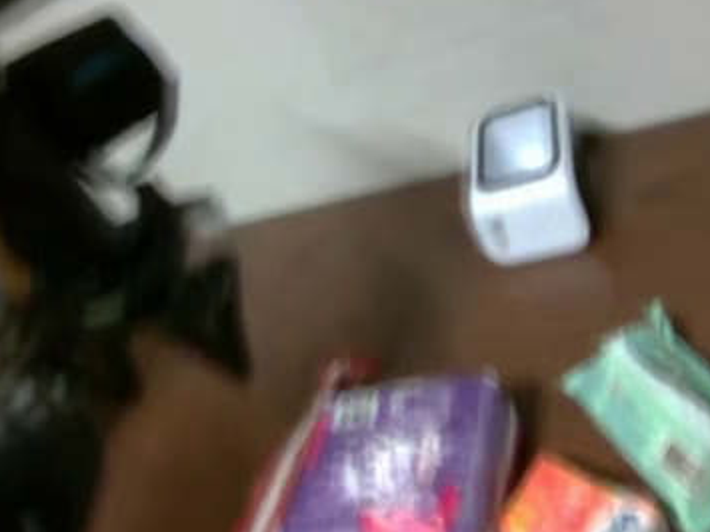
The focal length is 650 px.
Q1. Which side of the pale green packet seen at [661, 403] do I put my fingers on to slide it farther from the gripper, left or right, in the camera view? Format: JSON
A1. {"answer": "left"}

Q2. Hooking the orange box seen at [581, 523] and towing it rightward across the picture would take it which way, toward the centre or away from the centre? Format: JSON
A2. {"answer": "away from the centre"}

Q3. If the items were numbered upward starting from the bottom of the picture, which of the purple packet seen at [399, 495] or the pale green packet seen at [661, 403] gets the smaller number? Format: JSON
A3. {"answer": "the purple packet"}

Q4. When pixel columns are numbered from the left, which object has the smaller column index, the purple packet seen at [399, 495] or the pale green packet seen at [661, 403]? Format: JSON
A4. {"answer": "the purple packet"}

